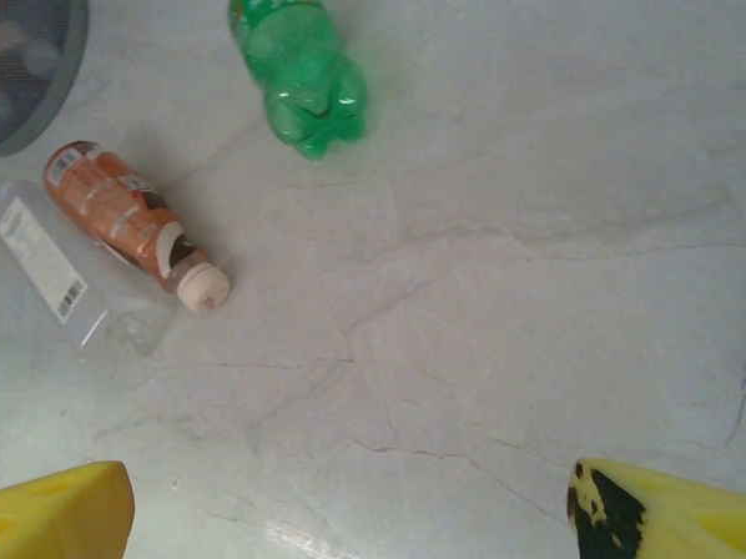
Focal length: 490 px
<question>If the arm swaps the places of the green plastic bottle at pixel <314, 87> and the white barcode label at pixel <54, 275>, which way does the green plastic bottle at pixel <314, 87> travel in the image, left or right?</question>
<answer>left</answer>
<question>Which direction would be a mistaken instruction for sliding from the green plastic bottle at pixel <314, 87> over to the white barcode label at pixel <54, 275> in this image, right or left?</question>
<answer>right</answer>
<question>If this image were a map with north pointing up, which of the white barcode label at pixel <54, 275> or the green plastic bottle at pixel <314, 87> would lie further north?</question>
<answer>the green plastic bottle</answer>
